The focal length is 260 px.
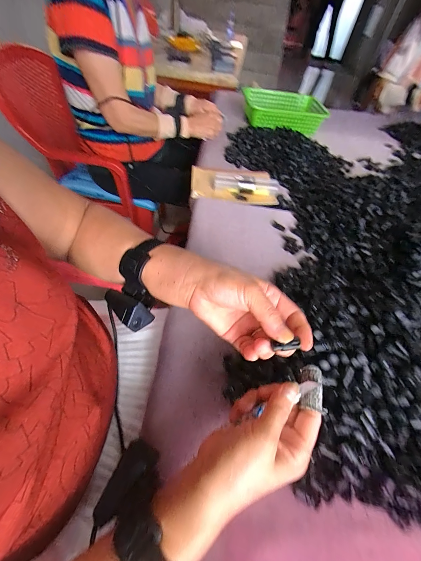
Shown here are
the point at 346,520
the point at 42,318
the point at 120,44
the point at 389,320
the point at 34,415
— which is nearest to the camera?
the point at 34,415

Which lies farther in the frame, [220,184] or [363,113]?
[363,113]

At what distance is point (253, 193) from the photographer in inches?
25.42

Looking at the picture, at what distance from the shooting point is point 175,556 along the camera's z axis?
0.19 meters

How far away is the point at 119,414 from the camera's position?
35.4cm

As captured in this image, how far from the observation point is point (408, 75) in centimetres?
112.7

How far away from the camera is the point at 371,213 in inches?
20.93

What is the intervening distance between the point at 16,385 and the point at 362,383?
356 millimetres

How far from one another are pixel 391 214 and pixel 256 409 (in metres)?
0.49

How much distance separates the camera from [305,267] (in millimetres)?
494

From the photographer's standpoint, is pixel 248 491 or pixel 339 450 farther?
pixel 339 450

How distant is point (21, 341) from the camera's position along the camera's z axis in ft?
0.68

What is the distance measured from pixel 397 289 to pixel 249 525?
378 millimetres

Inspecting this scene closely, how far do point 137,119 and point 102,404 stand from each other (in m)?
0.71

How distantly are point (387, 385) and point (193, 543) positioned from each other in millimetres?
267

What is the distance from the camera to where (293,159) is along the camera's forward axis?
0.75 m

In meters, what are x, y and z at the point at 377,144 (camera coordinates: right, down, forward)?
(0.660, -0.537, 1.012)

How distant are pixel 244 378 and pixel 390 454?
6.92 inches

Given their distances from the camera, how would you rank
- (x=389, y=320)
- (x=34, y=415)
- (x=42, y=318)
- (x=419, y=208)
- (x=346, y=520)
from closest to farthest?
(x=34, y=415)
(x=42, y=318)
(x=346, y=520)
(x=389, y=320)
(x=419, y=208)

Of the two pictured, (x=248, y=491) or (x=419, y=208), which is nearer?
(x=248, y=491)

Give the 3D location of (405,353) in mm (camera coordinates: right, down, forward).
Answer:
(251, 94, 330)

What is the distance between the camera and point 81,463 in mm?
271

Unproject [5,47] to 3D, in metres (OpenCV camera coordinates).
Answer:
(-0.561, -0.637, 0.702)
